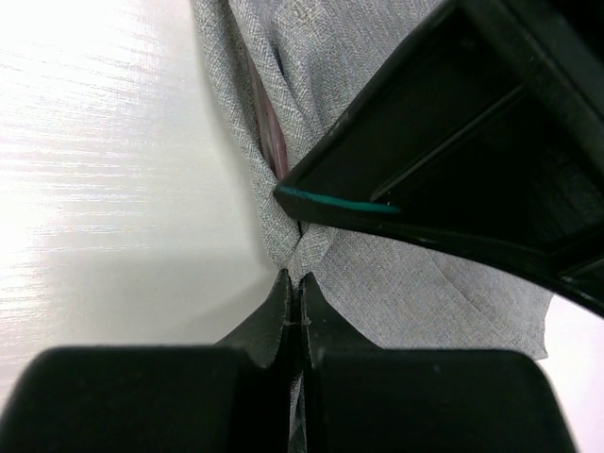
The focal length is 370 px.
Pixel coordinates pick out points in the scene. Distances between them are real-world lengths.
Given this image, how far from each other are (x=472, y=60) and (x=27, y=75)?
0.399 ft

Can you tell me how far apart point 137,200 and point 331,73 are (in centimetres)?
9.2

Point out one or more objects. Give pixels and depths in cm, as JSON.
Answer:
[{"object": "pale pinkish utensil handle", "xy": [275, 142], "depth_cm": 14.3}]

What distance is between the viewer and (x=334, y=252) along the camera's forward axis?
0.17 metres

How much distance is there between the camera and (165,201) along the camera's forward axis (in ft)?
0.43

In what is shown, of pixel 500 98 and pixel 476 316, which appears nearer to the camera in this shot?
pixel 500 98

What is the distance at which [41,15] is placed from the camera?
108 millimetres

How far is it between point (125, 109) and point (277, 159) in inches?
2.19

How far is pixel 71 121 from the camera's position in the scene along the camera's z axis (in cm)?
11.5

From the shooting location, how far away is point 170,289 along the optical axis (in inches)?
5.39

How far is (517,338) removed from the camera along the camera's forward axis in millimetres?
249

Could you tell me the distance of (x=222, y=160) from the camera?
141 mm

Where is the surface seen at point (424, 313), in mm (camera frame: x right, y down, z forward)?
(67, 47, 199)

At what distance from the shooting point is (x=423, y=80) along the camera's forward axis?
0.08 meters

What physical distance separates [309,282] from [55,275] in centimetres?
8.4

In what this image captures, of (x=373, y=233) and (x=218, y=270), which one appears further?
(x=218, y=270)

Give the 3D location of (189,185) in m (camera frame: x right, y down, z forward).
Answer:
(-0.041, -0.015, 0.136)

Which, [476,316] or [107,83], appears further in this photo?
[476,316]
